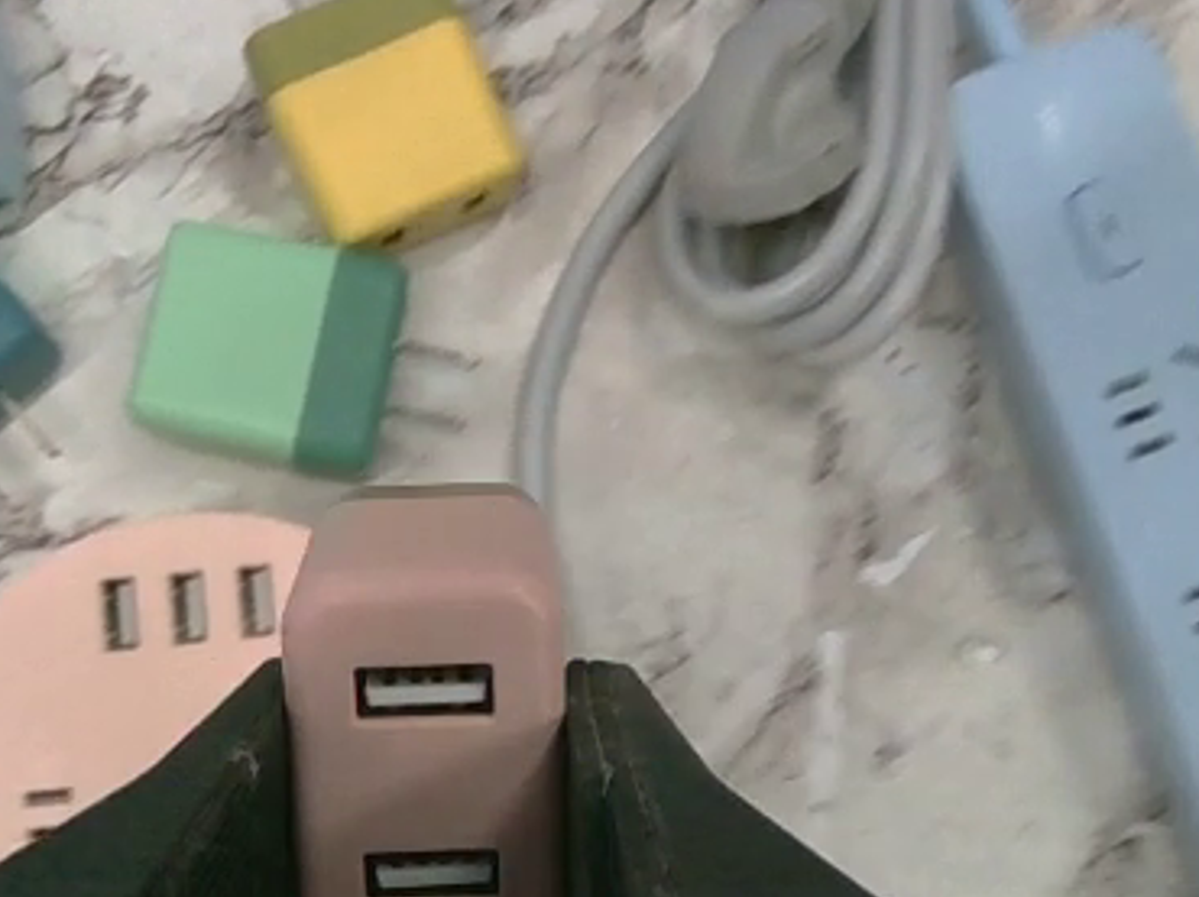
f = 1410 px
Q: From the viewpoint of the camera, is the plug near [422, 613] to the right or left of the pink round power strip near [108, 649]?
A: Right.
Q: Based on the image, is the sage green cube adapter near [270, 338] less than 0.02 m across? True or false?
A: False.
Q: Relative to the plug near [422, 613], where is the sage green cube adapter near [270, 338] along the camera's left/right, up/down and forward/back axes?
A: 0.036 m left, then 0.042 m up, then 0.132 m forward.
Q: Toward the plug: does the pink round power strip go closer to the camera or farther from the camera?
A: Closer.
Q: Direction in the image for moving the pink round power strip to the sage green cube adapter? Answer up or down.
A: Up.
